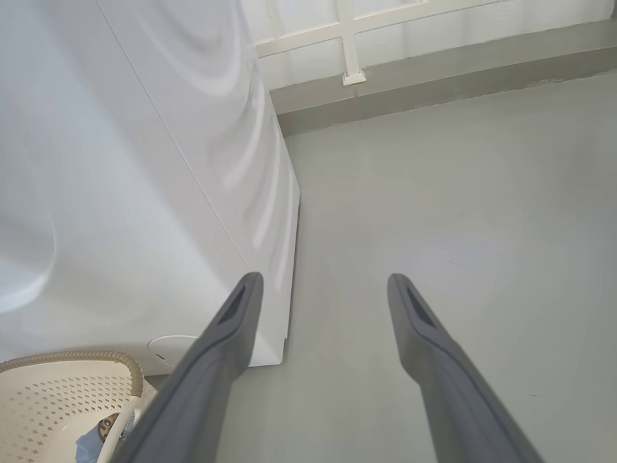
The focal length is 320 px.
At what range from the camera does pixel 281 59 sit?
1094mm

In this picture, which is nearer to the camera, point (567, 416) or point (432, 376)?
point (432, 376)

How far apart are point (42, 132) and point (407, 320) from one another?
0.818 feet

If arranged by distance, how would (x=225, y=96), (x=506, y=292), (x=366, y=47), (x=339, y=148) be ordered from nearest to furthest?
(x=225, y=96) < (x=506, y=292) < (x=339, y=148) < (x=366, y=47)

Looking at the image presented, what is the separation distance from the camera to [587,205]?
52.9cm

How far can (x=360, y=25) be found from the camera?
94.9cm

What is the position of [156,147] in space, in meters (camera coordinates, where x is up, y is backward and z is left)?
(0.061, -0.239, 0.112)

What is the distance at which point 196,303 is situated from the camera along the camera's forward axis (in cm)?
32.8

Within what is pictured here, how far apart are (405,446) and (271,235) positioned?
1.059 feet

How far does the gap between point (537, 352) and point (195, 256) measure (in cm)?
42.5

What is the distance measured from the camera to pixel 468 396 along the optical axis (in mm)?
62

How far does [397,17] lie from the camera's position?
0.93m

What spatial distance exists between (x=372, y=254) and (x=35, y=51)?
1.628 feet

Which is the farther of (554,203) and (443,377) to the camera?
(554,203)

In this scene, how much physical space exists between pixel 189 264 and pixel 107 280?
3.54 inches

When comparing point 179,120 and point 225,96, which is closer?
point 179,120

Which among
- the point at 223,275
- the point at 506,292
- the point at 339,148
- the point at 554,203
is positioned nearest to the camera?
the point at 223,275

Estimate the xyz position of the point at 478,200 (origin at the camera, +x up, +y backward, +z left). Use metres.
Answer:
(0.059, -0.604, -0.327)

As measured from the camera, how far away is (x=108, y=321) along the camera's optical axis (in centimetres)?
35.5

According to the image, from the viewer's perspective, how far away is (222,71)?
0.39 meters

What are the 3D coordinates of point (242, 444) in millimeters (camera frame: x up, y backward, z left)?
(-273, -385, 85)

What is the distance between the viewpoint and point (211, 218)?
304 mm
